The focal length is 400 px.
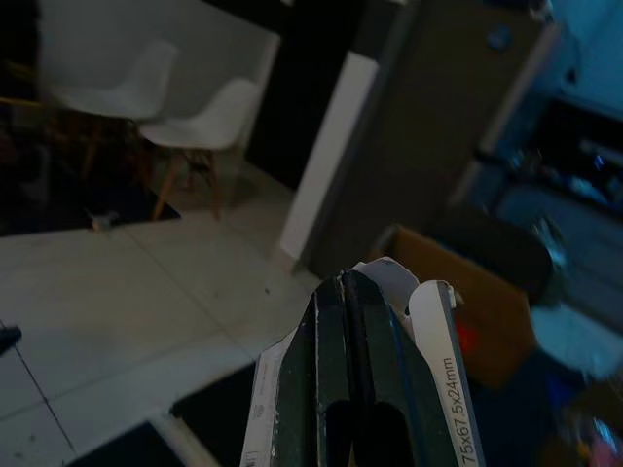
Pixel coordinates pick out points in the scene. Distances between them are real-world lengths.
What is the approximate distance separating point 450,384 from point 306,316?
0.04m

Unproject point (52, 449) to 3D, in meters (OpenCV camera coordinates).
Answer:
(-0.563, 0.479, 0.858)

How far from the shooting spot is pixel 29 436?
86.8 cm

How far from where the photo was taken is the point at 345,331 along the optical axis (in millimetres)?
80

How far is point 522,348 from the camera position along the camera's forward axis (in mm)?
890

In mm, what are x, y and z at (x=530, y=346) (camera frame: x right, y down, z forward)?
(490, 263, 882)

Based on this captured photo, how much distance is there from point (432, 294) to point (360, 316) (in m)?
0.04

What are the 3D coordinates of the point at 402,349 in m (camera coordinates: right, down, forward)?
(0.017, 0.023, 0.075)

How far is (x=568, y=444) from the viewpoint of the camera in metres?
0.98

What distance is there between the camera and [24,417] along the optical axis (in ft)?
2.92

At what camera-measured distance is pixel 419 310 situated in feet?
0.35

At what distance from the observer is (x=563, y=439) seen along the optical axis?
3.281 feet

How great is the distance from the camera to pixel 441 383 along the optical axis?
8.9 cm

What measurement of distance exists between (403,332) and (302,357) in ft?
0.07

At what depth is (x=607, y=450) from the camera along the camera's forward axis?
2.949 ft

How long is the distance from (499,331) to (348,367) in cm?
95.1
